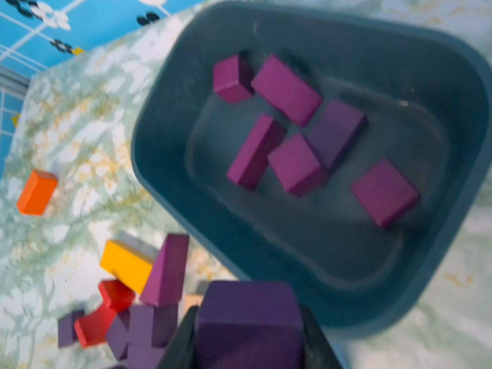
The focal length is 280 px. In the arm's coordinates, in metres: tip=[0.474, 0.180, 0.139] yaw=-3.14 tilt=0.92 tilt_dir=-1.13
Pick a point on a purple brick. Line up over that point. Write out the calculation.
Purple brick: at (249, 329)
Going straight down, the gripper lands at: (240, 321)
Error right in the image ≈ 0.013 m
Error up in the image ≈ 0.002 m
Image right, in the arm's axes = (cos(yaw), sin(yaw)) = (cos(-3.14), sin(-3.14)) = (-1.000, -0.002)
Image up, in the arm's axes = (-sin(yaw), cos(yaw)) = (0.002, -1.000)
Move = error right × image right + error up × image up = 0.013 × (-1.000, -0.002) + 0.002 × (0.002, -1.000) = (-0.013, -0.002) m
Target = tip + move = (0.474, 0.180) + (-0.013, -0.002) = (0.461, 0.178) m
Length of the move = √((-0.013)² + (-0.002)²) = 0.013 m
Lined up already (within 0.02 m)? 0.013 < 0.02, so yes
